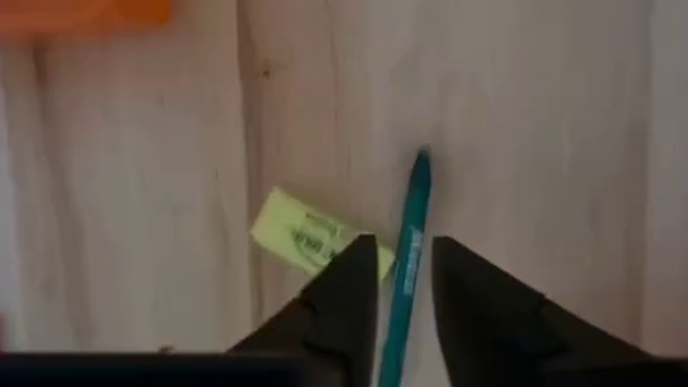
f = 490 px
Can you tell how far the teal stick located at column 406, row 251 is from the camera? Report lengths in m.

The range from the camera to the teal stick located at column 406, row 251 is 0.170 meters.

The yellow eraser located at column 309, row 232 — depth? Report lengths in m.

From the viewpoint of this photo, the yellow eraser located at column 309, row 232 is 0.174 meters away.

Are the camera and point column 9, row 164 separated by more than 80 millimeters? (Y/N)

Y

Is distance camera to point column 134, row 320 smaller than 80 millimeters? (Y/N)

N

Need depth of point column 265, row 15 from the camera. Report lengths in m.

The z-distance from the camera to point column 265, row 15 is 0.173 meters.

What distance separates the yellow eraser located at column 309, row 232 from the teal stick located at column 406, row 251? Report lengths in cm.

The distance from the yellow eraser located at column 309, row 232 to the teal stick located at column 406, row 251 is 3.4 centimeters.

